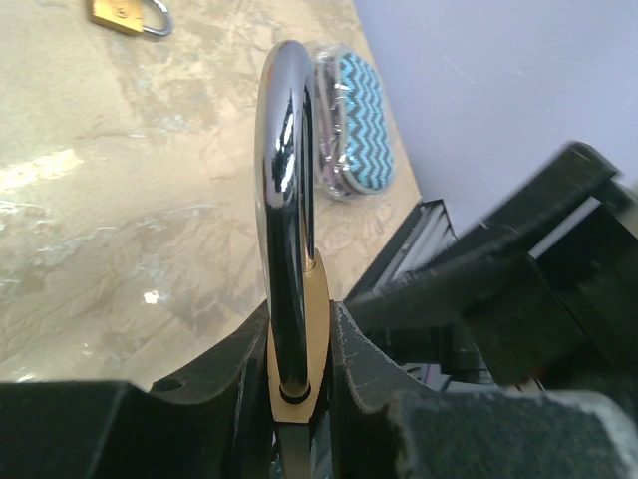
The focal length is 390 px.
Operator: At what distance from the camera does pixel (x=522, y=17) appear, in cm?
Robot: 48.9 centimeters
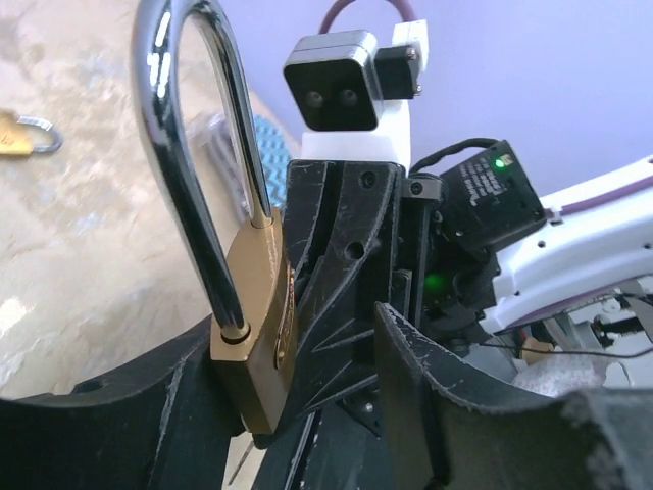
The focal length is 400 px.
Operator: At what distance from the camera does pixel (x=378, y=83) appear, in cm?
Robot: 18.8 centimeters
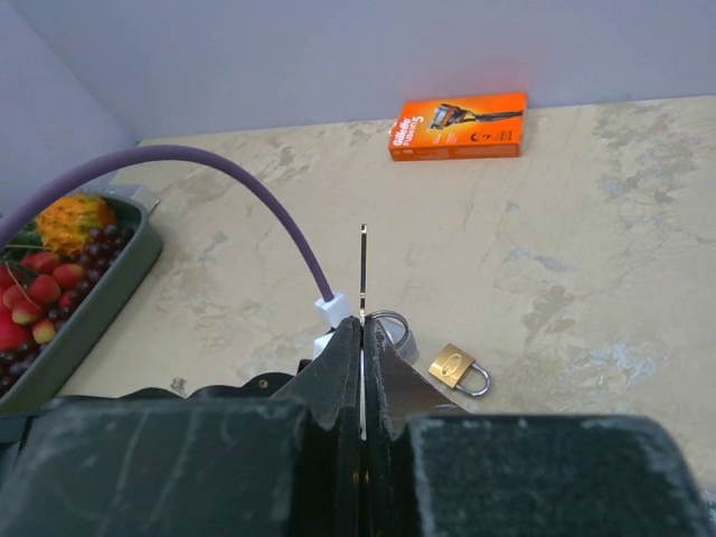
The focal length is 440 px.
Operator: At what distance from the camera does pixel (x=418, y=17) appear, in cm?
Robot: 55.3 centimeters
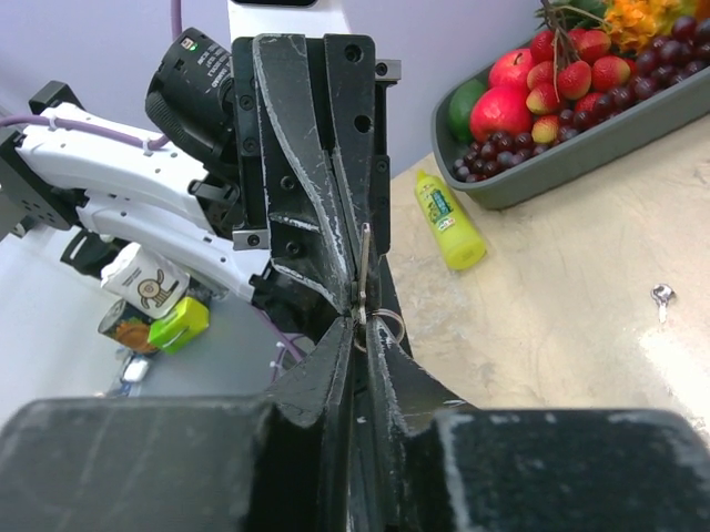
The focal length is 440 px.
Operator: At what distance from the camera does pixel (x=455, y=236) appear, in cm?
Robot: 50.0 centimeters
